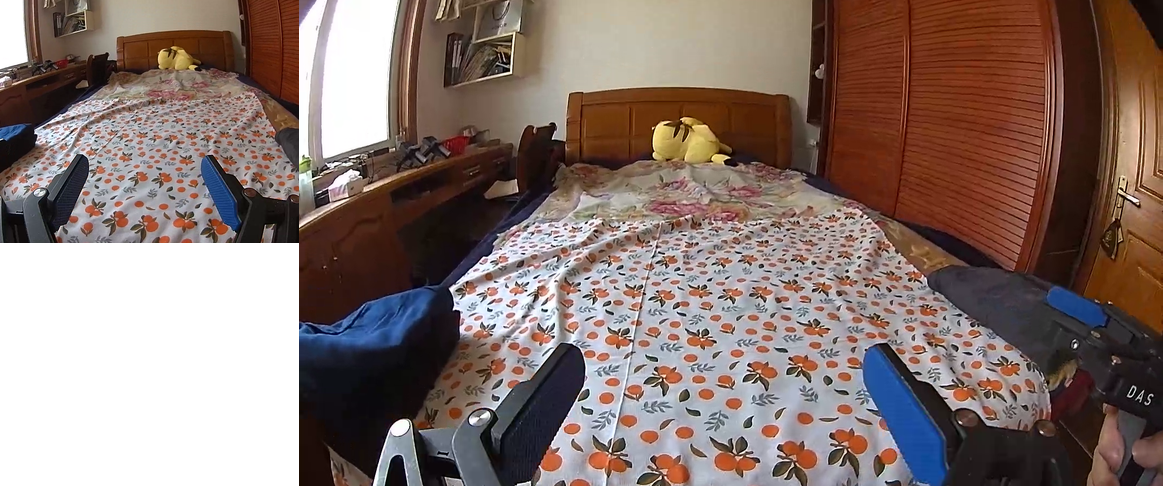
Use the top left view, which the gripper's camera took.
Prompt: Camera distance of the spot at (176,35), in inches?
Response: The camera is 75.4 in from the spot at (176,35).

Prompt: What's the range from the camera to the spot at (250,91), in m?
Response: About 0.962 m from the camera.

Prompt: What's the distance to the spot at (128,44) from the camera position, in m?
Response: Around 2.040 m.

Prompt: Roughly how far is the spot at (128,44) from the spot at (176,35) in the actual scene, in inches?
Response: Roughly 24.3 in.

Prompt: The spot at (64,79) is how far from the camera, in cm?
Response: It's roughly 174.1 cm from the lens.

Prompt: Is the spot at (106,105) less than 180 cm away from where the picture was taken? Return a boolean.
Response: true

